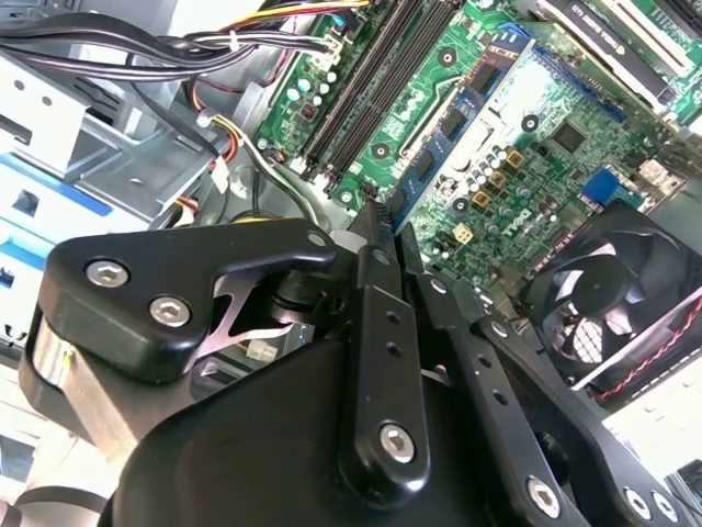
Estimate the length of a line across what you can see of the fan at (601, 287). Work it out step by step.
Real size: about 9.2 cm
Edges: (540, 335), (669, 235)
Size in pixels = sqrt((669 - 540)^2 + (335 - 235)^2) = 163 px
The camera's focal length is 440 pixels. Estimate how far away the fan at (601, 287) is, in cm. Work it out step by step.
Depth = focal length * real size / size in pixels = 440 * 9.2 / 163 = 24.8 cm
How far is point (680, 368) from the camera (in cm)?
20.6
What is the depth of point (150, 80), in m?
0.224
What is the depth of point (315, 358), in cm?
8.4
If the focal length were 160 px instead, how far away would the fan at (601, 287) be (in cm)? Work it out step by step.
Depth = focal length * real size / size in pixels = 160 * 9.2 / 163 = 9.0 cm
